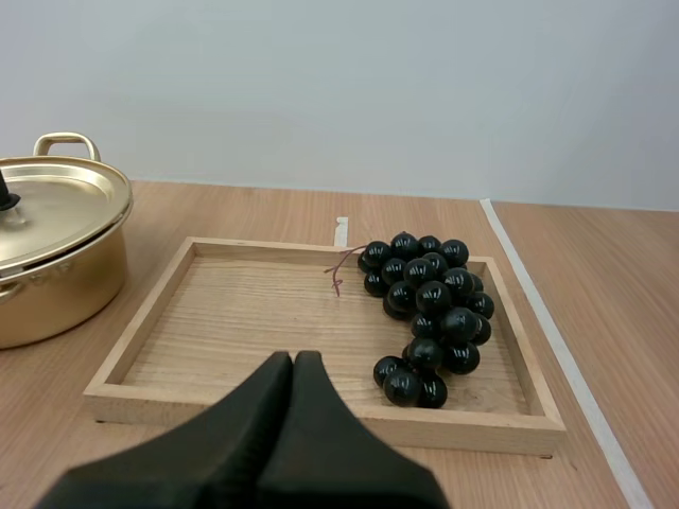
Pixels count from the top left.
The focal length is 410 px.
[request] Measure the straight-line distance from the spot at pixel <539, 152> to the wooden tray located at <245, 330>. Use mm. Roughly is fine. Tell me briefly.
[reply] Around 360 millimetres.
[request] What's the range from the camera to the spot at pixel <542, 443> (mm)? Roughly is fine. Tell me briefly.
[reply] Depth: 223 millimetres.
[request] The wooden tray located at <245, 330> is how far from the camera (mm)? Roughly is fine. Tell me briefly.
[reply] Maybe 288 millimetres.
[request] Tell me the distance from the viewpoint to the spot at pixel <458, 291>. Use mm. Roughly is fine. Tell me briefly.
[reply] Depth: 252 millimetres.
[request] Distance from camera to the spot at pixel <358, 339>: does it exceed 700 millimetres? Reply YES or NO.
[reply] NO
[request] How far is the spot at pixel <47, 240> from me, looking through this camera (mm)? Roughly is fine. Tell me briefly.
[reply] 256 millimetres.
